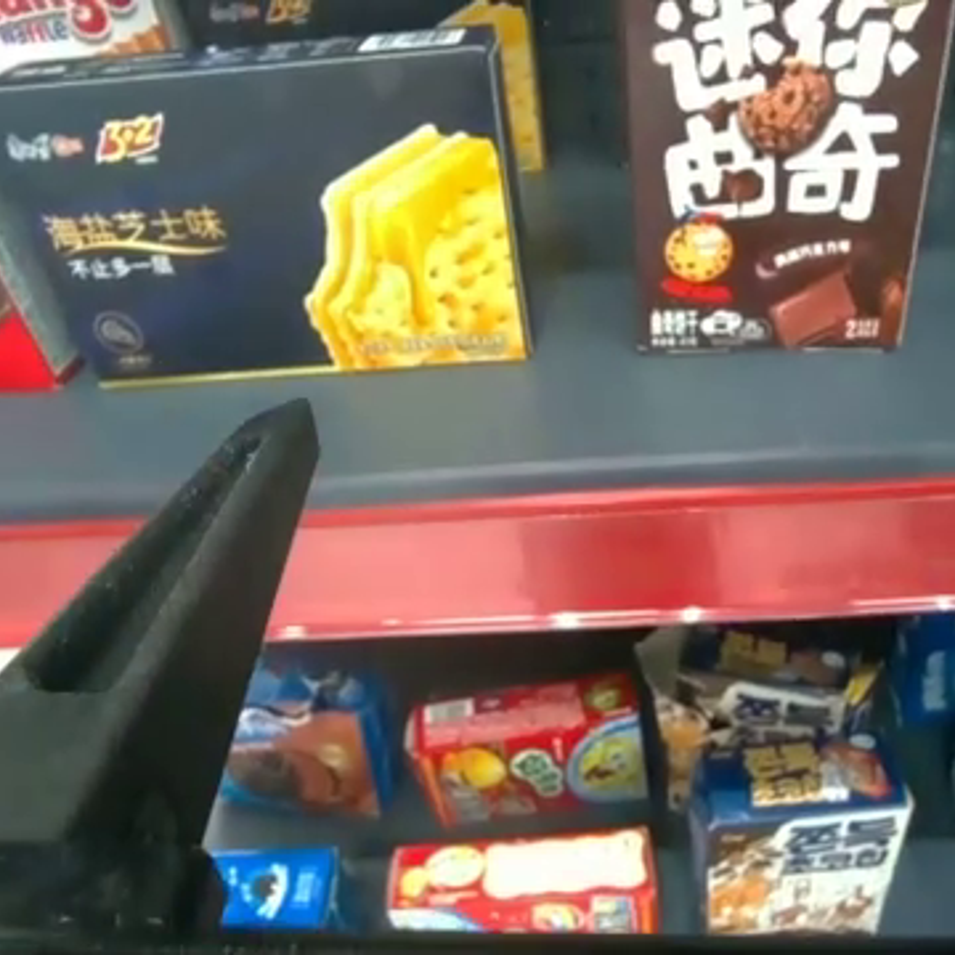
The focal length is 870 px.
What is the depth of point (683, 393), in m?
0.29
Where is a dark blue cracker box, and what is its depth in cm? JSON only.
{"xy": [255, 194], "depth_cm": 27.5}
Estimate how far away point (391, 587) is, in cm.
27.0
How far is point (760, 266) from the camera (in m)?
0.29
